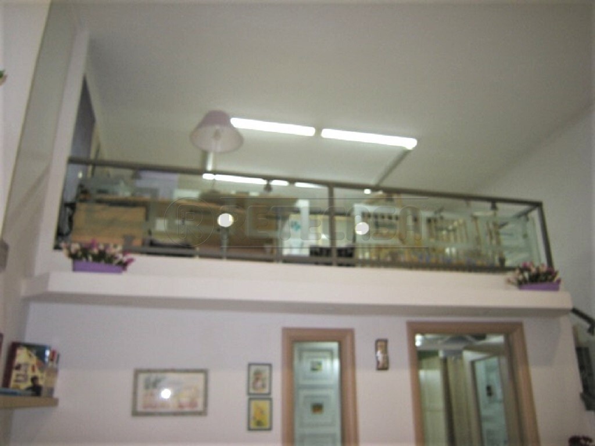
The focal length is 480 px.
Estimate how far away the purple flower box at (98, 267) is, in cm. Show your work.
Edges: (72, 266), (124, 268)
Physical span: about 46.0 cm
Apparent span = sqrt((124 - 72)^2 + (268 - 266)^2) = 52 px
Depth = focal length * physical span / apparent span = 480 * 46.0 / 52 = 424.6 cm
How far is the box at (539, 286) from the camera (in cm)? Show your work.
Edges: (518, 286), (560, 286)
Physical span: about 45.5 cm
Apparent span = 560 - 518 = 42 px
Depth = focal length * physical span / apparent span = 480 * 45.5 / 42 = 520.0 cm
